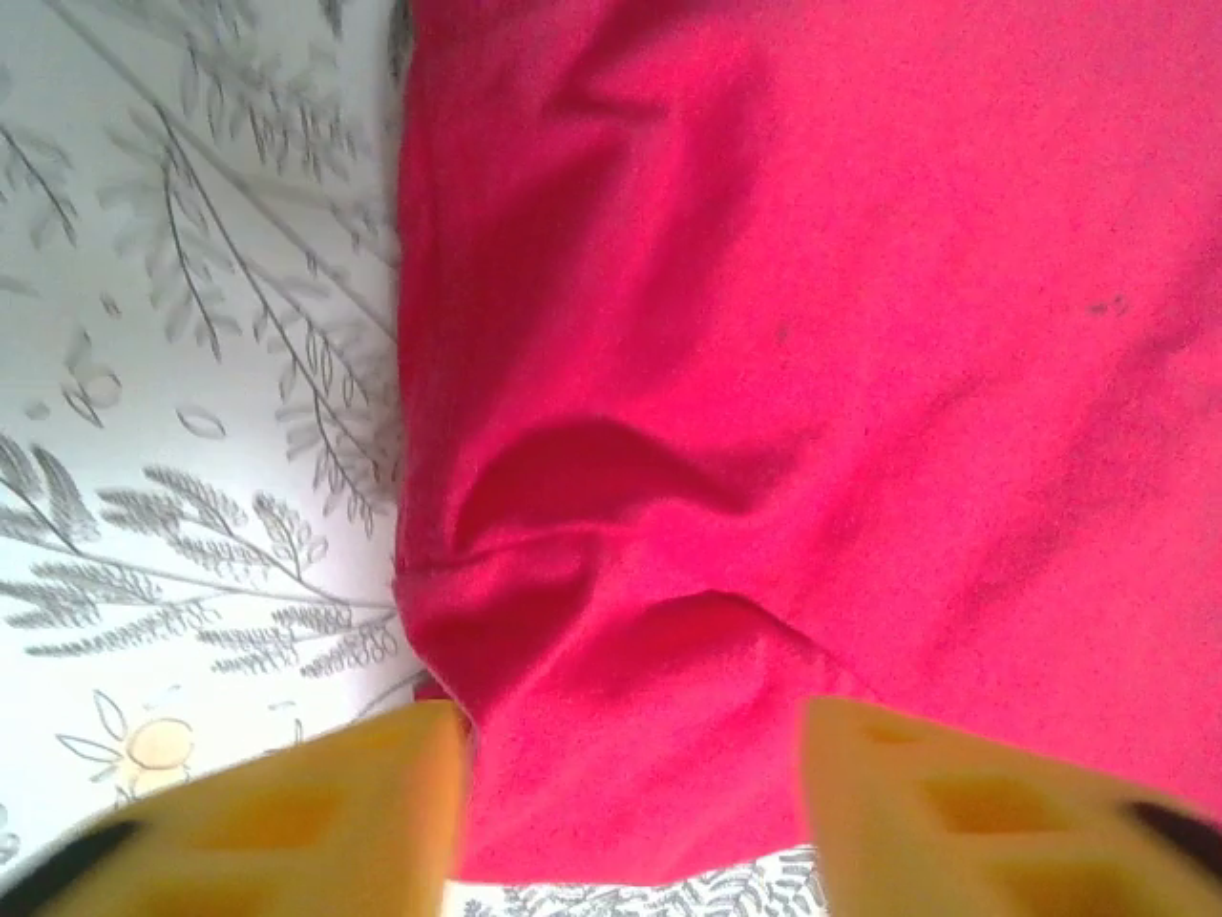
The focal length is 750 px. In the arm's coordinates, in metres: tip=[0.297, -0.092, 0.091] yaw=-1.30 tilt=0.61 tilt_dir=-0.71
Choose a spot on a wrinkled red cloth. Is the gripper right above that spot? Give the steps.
Wrinkled red cloth: at (802, 342)
Where the gripper would land: (512, 636)
Error right in the image ≈ 0.094 m
Error up in the image ≈ 0.051 m
Image right, in the arm's axes = (cos(yaw), sin(yaw)) = (cos(-1.30), sin(-1.30)) = (0.267, -0.964)
Image up, in the arm's axes = (-sin(yaw), cos(yaw)) = (0.964, 0.267)
Move = error right × image right + error up × image up = 0.094 × (0.267, -0.964) + 0.051 × (0.964, 0.267) = (0.074, -0.077) m
New position = tip + move = (0.297, -0.092) + (0.074, -0.077) = (0.371, -0.169) m
Length of the move = √(0.074² + (-0.077)²) = 0.107 m
Lined up (within 0.02 m)? 0.107 ≥ 0.02, so no
